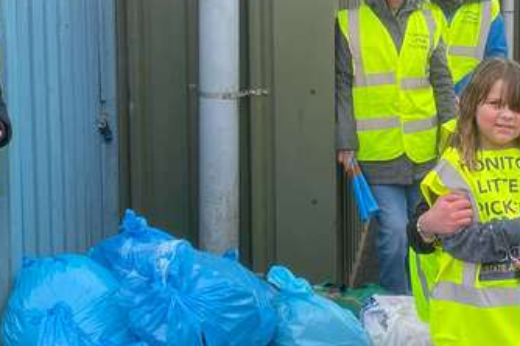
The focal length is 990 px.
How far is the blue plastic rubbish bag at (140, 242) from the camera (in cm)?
366.2
